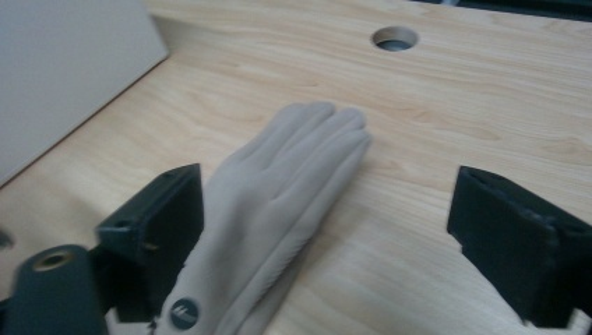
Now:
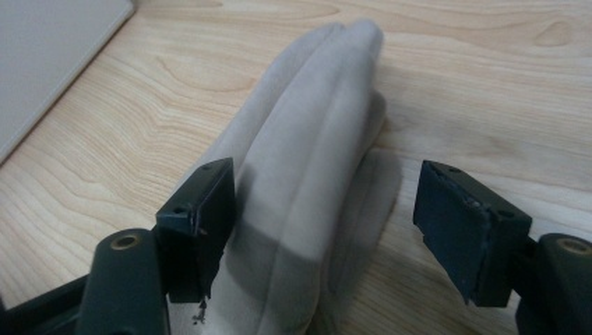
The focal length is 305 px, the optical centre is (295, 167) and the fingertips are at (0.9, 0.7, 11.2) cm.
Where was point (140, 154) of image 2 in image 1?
[178, 152]
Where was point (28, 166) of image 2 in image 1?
[76, 154]
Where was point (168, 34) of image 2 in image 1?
[197, 77]
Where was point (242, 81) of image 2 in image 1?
[254, 116]
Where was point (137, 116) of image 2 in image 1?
[174, 128]
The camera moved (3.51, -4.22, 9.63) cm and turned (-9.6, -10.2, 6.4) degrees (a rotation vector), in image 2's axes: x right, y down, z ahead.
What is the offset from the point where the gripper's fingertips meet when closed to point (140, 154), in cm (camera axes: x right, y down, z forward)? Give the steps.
Match in image 1: (178, 152)
Lens distortion: small
Without the rotation = (178, 152) rotated by (9.6, 10.2, -6.4) degrees = (232, 112)
Disparity in x = 232 - 140 = 92 px
Pixels from centre = 232 - 295 = -63 px
Depth = (focal length * move right - pixels from centre * move ahead) / disparity = (305 * 3.51 - (-63) * 9.63) / 92 = (1070.55 - (-606.69)) / 92 = 1677.24 / 92 = 18.2 cm
Right of the camera = (x - centre x) * depth / focal length = (140 - 295) * 18.2 / 305 = -9.2 cm
Down from the camera = (y - centre y) * depth / focal length = (154 - 167) * 18.2 / 305 = -0.8 cm
Offset = (right, down, depth) - fingertips = (-9.2, -0.8, 18.2) - (0.9, 0.7, 11.2) = (-10.1, -1.5, 7.0) cm
Between the fingers? no
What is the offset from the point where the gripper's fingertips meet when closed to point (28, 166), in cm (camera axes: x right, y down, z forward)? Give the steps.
Match in image 1: (76, 154)
Lens distortion: small
Without the rotation = (76, 154) rotated by (9.6, 10.2, -6.4) degrees = (145, 126)
Disparity in x = 145 - 28 = 117 px
Pixels from centre = 145 - 295 = -150 px
Depth = (focal length * move right - pixels from centre * move ahead) / disparity = (305 * 3.51 - (-150) * 9.63) / 117 = (1070.55 - (-1444.5)) / 117 = 2515.05 / 117 = 21.5 cm
Right of the camera ≈ -19.1 cm
Down from the camera ≈ 0.0 cm
Offset = (right, down, depth) - fingertips = (-19.1, 0.0, 21.5) - (0.9, 0.7, 11.2) = (-20.0, -0.7, 10.3) cm
Between the fingers? no
